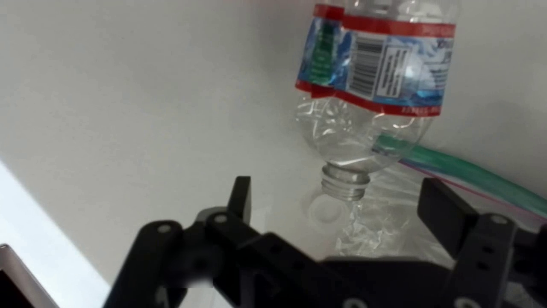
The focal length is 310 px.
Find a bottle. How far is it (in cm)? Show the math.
Pixel: (394, 52)
Opposite edges: (334, 86), (440, 108)
Apparent span = sqrt((440 - 334)^2 + (108 - 86)^2) = 108 px
Physical span ≈ 5.0 cm
Depth = focal length * physical span / apparent span = 310 * 5.0 / 108 = 14.4 cm
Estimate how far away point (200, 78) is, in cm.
19.5
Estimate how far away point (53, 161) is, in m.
0.216
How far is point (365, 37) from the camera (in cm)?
13.1
